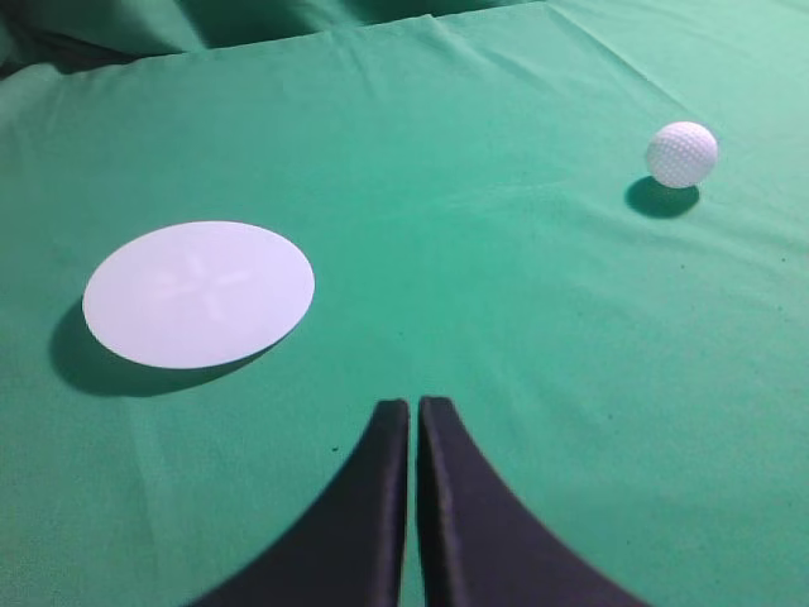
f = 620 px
Projected onto the approach axis, the distance from the fingertips to the green table cloth near 611,323 comes to 7 inches.
The lateral offset of the white round plate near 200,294 from the gripper fingertips is 4 inches to the left.
The gap between the jaw tips and the ball is about 12 inches.
The fingertips would draw even with the white round plate after a forward move of 8 inches.
For alignment with the green table cloth near 611,323, the direction of travel is right.
